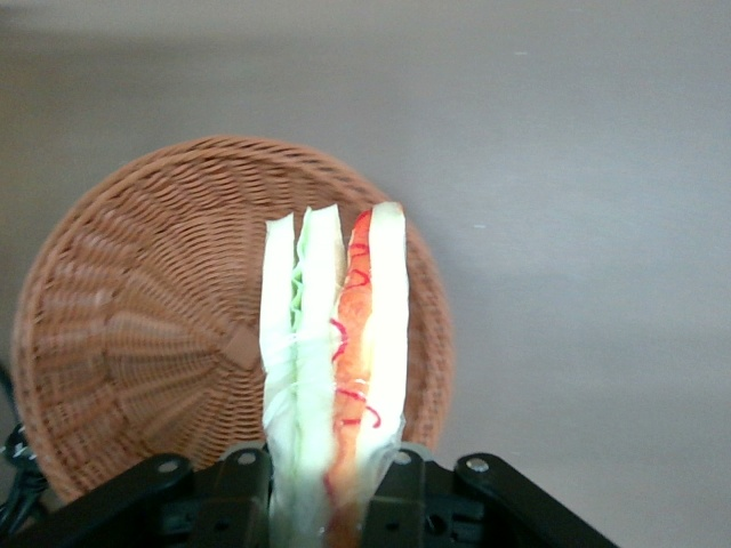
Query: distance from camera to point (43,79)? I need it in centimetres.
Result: 34.9 cm
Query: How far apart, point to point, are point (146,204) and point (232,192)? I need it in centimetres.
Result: 5.9 cm
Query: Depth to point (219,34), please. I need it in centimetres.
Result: 35.0 cm
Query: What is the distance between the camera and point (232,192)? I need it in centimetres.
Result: 32.5 cm
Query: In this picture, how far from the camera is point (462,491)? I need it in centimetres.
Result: 10.7 cm
